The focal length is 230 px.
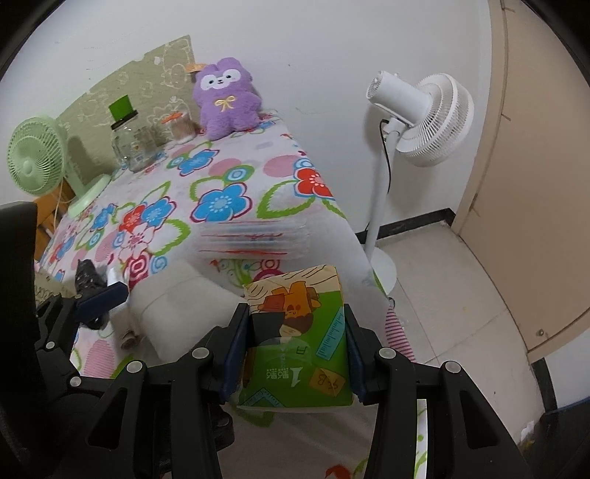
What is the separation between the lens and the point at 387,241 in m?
1.087

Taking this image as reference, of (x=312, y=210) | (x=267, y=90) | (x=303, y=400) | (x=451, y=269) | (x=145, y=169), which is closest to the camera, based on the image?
(x=303, y=400)

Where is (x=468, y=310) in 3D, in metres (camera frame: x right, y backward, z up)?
(0.797, -0.783, -0.262)

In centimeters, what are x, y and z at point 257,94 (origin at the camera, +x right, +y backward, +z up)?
(-9.4, -48.8, 41.6)

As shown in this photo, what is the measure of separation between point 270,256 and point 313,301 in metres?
0.101

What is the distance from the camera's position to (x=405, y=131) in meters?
0.489

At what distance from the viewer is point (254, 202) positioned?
0.255 meters

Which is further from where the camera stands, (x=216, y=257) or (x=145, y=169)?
(x=145, y=169)

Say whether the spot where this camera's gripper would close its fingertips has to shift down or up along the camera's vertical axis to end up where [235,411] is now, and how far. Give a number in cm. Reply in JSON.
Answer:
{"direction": "down", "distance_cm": 7.0}

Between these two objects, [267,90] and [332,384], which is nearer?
[332,384]

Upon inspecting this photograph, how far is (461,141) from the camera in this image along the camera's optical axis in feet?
1.165

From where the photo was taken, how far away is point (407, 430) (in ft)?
0.133

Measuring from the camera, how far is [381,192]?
0.655 m

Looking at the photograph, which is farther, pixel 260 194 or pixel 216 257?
pixel 260 194

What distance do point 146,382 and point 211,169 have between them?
334 millimetres

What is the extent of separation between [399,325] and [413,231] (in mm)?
1133

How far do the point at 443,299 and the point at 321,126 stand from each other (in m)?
0.871

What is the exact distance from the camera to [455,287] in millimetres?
867

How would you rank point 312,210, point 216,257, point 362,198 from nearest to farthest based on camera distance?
point 216,257 < point 312,210 < point 362,198

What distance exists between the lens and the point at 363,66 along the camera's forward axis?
46.4 cm

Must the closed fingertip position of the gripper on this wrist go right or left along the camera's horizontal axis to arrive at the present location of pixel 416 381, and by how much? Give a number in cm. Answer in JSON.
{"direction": "right", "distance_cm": 4.4}

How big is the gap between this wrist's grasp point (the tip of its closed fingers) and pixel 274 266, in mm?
70

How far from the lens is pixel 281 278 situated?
0.121 meters

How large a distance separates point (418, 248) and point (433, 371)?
44.60 inches

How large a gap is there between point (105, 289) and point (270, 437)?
0.164 meters

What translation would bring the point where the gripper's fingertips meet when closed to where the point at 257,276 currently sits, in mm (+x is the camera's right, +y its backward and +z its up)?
(-31, -60, 17)

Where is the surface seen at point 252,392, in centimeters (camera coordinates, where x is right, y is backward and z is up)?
(-1.8, -8.5, -6.1)
